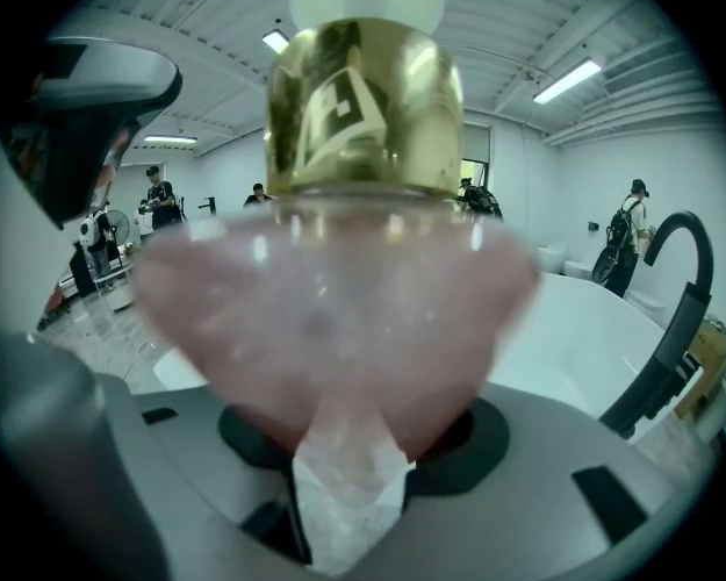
For this image, determine the depth of the spot at x=250, y=142. Round it. Write numbers in words. -> Two hundred eighty centimetres
Who's farther from the camera here, the spot at x=236, y=200 or the spot at x=511, y=202? -> The spot at x=236, y=200
Find the real distance, not the image one, between the spot at x=222, y=186 and the spot at x=518, y=221. Round it. Write numbers in words. -> Six hundred sixty-nine centimetres
Report the depth value at the spot at x=222, y=186. Round it. Write numbers in words. -> Three hundred forty-four centimetres
From the camera's viewpoint, is the spot at x=216, y=178 closer in than the spot at x=495, y=192? -> No
